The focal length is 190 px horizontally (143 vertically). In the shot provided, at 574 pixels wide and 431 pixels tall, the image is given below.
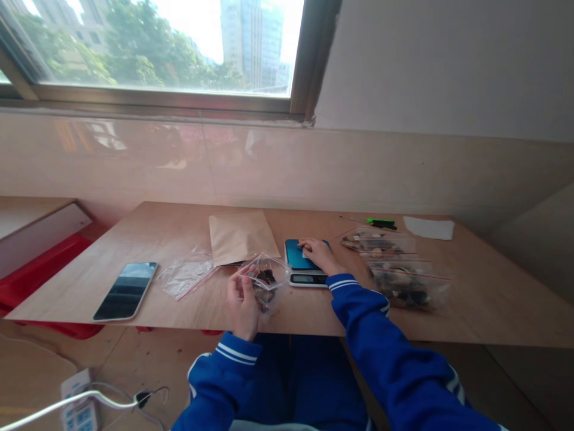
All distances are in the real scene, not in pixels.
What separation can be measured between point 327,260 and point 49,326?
1167mm

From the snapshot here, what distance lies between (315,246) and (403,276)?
230 mm

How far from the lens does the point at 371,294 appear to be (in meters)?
0.356

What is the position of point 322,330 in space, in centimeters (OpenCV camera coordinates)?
(7.1, 31.4, 39.5)

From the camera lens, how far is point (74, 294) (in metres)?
0.370

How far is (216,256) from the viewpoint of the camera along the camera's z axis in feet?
1.558

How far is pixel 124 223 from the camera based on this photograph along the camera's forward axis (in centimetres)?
59.7

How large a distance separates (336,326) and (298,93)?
2.361ft

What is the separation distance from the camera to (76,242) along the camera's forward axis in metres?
0.695

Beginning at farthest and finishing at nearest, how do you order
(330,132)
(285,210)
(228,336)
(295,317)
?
(285,210) → (330,132) → (295,317) → (228,336)

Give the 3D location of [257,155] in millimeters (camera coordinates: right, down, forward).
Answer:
(-101, -263, 631)

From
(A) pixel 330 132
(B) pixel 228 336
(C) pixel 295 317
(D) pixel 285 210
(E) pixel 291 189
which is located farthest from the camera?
(D) pixel 285 210

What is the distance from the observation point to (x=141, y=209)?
0.687 meters

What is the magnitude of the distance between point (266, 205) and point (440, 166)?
593mm

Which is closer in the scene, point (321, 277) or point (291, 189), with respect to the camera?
point (321, 277)

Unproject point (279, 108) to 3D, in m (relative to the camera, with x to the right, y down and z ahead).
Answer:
(-0.022, -0.375, 0.510)

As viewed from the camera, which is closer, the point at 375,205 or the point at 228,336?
the point at 228,336

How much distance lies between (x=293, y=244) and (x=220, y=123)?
0.498 metres

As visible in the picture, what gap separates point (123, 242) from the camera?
0.523 metres

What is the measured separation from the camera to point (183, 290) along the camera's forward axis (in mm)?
414

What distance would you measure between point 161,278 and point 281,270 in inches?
11.57

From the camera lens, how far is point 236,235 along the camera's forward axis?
53.3cm
